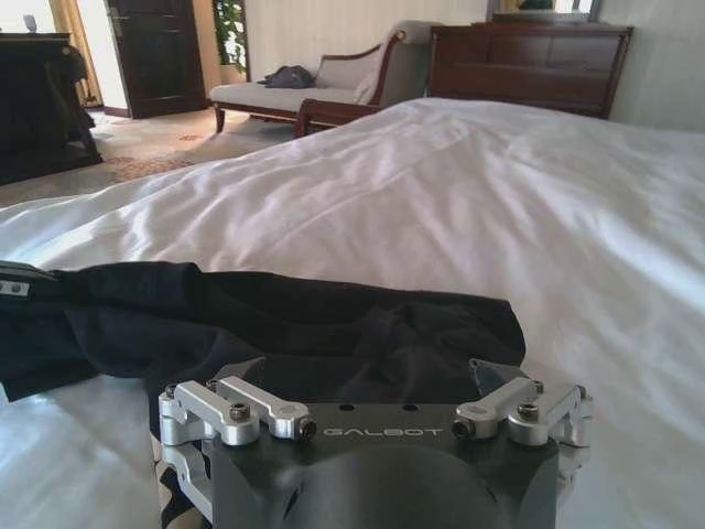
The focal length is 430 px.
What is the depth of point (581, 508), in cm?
25.3
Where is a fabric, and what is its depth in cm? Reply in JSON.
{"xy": [564, 215], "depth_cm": 60.6}
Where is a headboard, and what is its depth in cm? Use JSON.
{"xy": [562, 66], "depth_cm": 251.5}
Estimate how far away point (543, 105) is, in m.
2.634
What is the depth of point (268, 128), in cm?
405.1
